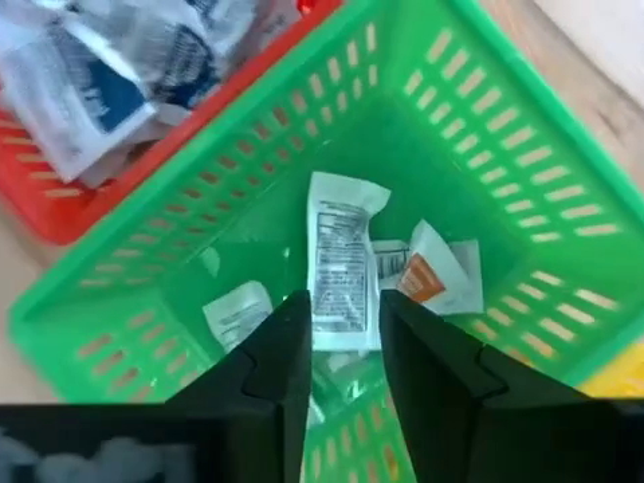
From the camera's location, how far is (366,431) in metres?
0.15

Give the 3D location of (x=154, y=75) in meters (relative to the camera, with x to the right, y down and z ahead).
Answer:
(-0.051, -0.050, 0.132)

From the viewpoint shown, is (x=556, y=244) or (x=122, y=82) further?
(x=556, y=244)

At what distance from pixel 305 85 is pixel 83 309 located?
0.10 meters

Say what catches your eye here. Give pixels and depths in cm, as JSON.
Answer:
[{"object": "white strip packet", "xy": [344, 262], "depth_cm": 15.7}]

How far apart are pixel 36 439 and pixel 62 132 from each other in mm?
118

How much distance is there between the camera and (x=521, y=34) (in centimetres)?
16.7

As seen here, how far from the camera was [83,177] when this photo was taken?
0.14 meters

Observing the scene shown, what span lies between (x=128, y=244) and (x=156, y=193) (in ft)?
0.08

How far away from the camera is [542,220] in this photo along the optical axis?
14.8 centimetres

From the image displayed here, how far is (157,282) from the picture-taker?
0.553ft

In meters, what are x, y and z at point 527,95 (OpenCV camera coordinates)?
(0.053, -0.038, 0.114)

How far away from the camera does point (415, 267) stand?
159 millimetres

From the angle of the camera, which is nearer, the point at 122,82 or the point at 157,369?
the point at 122,82

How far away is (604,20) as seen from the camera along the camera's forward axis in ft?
0.54

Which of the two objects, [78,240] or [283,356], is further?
[78,240]

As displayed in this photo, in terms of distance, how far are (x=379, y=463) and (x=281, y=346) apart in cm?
8.4

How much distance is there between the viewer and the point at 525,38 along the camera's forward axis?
167mm
